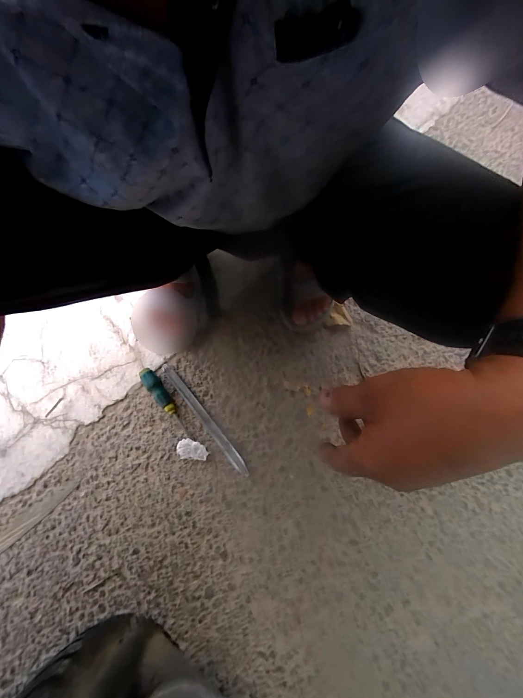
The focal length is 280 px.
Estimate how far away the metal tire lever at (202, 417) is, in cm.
53.9
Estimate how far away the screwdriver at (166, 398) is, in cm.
53.5
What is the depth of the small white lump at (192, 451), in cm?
52.5
